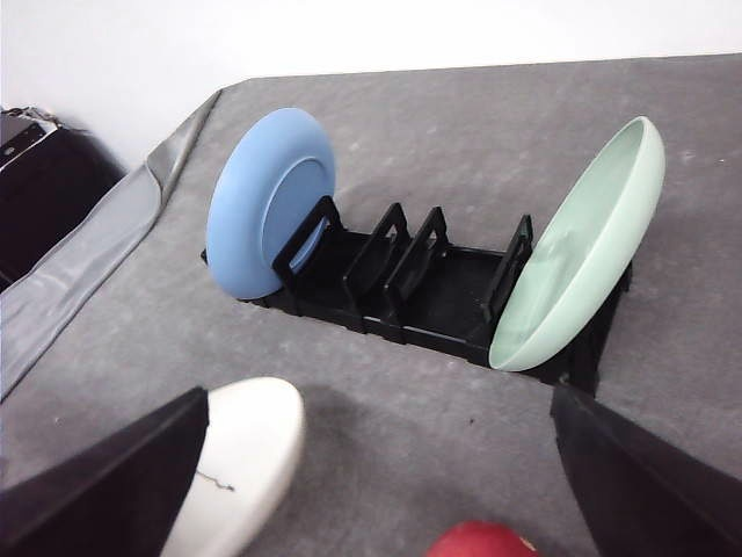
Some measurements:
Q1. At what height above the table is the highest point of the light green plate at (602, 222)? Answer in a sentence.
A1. Measured up from the table, the highest point of the light green plate at (602, 222) is at 17.9 cm.

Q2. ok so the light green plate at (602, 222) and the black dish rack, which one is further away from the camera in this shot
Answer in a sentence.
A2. Looking at the light green plate at (602, 222) and the black dish rack, the one further back is the black dish rack.

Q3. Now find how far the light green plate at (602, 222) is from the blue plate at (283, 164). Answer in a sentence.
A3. distance from the blue plate at (283, 164) to the light green plate at (602, 222) is roughly 27.0 cm

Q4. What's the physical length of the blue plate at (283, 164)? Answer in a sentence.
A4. The actual length of the blue plate at (283, 164) is close to 18.1 cm.

